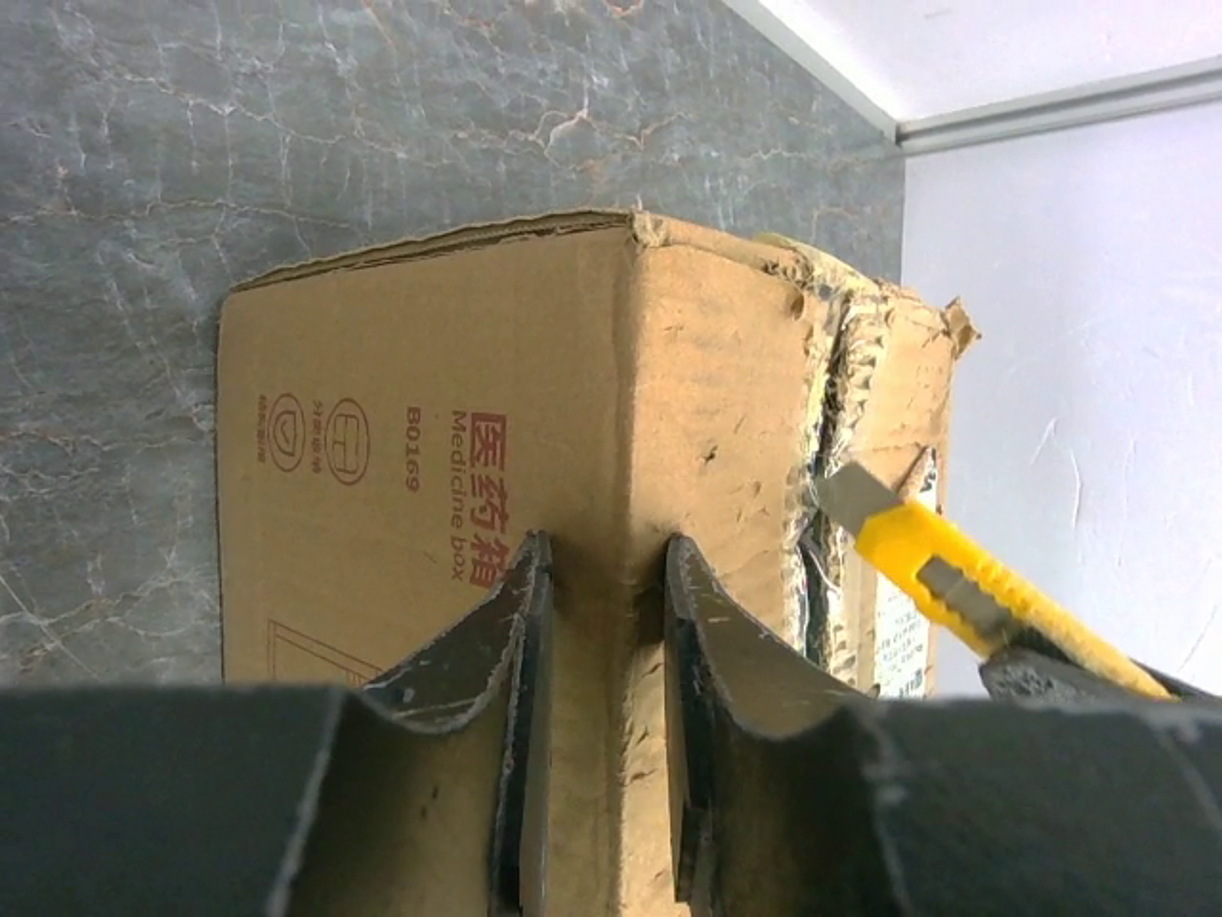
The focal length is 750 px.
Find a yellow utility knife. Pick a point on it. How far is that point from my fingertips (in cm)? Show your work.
Where the fingertips would meet: pixel (611, 558), depth ≈ 14.9 cm
Yellow utility knife: pixel (965, 591), depth ≈ 18.6 cm
Ahead = object depth - fingertip depth = 18.6 - 14.9 = 3.7 cm
Right of the fingertips ≈ 8.8 cm
Down from the fingertips ≈ 1.3 cm
Straight-line distance = √(ahead² + right² + down²) = √(3.7² + 8.8² + 1.3²) = 9.6 cm
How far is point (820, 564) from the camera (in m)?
0.199
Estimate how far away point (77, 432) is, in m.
0.221
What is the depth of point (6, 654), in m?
0.212
